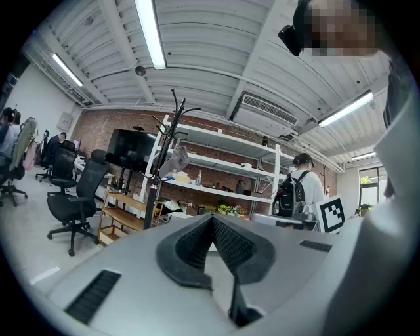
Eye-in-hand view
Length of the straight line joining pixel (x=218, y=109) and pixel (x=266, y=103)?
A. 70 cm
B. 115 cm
B
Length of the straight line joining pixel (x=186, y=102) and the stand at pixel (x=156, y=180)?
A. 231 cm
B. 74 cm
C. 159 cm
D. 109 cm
A
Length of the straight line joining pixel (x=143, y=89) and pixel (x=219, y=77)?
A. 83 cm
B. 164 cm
B
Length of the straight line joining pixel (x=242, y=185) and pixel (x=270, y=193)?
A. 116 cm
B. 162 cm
A
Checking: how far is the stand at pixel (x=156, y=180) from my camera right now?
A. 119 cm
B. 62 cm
B
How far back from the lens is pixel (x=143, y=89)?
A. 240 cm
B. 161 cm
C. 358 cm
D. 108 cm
B
